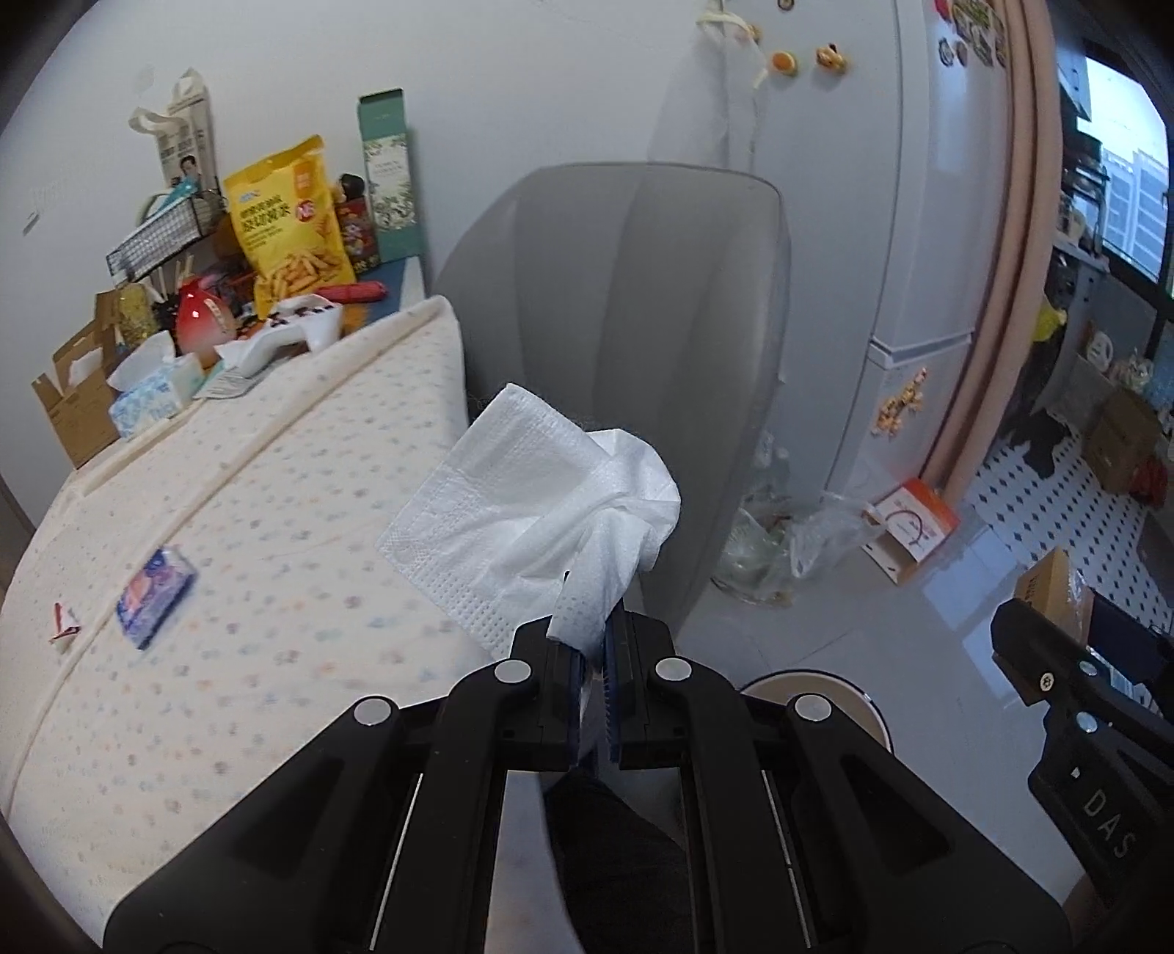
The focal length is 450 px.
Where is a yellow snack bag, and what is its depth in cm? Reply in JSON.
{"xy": [279, 200], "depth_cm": 50.3}
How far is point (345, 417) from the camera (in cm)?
34.2
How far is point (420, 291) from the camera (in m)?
0.585
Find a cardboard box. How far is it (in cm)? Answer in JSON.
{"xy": [919, 521], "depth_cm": 95.7}
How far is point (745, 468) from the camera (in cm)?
35.4
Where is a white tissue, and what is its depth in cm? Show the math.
Pixel: (532, 501)
Edge pixels: (462, 627), (621, 430)
Apparent span = √((621 - 462)² + (627 - 430)²) = 253 px
Actual span ≈ 6.9 cm
Depth = focal length · actual span / apparent span = 450 · 6.9 / 253 = 12.3 cm
